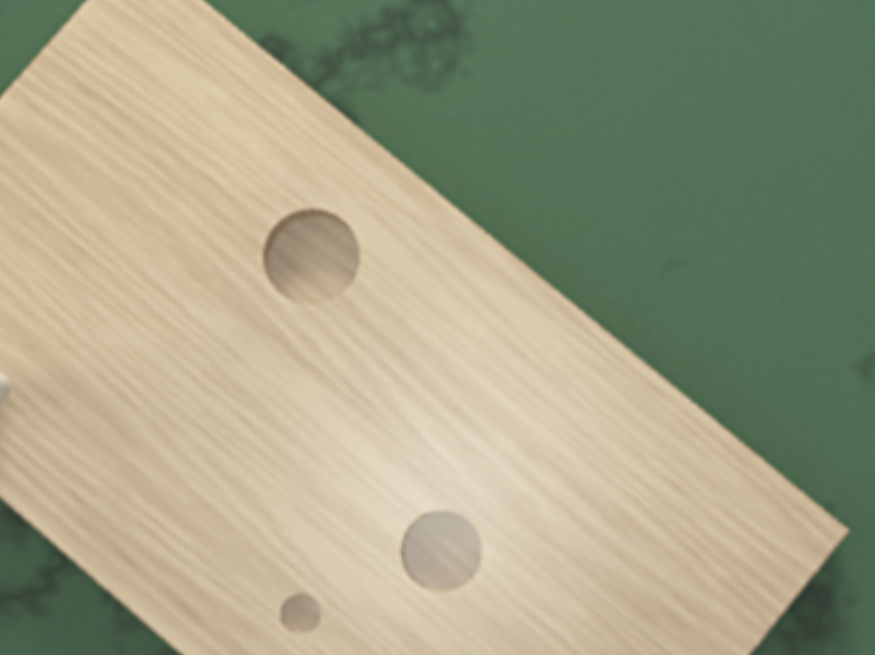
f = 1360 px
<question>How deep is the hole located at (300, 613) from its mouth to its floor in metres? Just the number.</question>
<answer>0.003</answer>
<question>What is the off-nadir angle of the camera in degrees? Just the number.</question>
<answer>8</answer>
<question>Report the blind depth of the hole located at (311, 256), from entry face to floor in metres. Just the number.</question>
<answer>0.007</answer>
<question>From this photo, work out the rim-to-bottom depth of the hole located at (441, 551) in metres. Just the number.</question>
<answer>0.007</answer>
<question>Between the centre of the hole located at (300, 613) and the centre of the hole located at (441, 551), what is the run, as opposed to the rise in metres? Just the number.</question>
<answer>0.032</answer>
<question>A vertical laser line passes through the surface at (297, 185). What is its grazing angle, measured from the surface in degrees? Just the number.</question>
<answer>90</answer>
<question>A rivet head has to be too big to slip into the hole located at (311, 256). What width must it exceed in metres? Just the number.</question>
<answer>0.021</answer>
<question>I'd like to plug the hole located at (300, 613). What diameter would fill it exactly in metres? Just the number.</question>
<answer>0.008</answer>
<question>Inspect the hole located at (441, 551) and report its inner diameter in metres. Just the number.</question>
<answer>0.017</answer>
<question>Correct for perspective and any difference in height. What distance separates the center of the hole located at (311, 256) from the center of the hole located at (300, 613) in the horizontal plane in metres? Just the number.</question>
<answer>0.075</answer>
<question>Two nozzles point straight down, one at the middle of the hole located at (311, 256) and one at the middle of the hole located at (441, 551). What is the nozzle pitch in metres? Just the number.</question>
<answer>0.068</answer>
